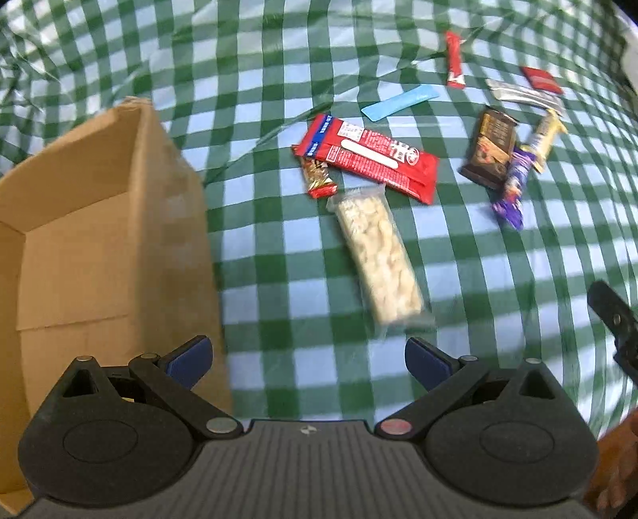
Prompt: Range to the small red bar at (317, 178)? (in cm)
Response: 25.9 cm

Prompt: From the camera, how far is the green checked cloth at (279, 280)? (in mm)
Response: 249 mm

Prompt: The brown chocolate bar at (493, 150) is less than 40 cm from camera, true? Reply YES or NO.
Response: YES

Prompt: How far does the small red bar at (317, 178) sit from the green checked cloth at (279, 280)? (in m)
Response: 0.097 m

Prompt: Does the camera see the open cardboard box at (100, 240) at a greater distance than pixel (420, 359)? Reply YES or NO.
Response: YES

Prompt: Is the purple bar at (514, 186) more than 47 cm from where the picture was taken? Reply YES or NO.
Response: NO

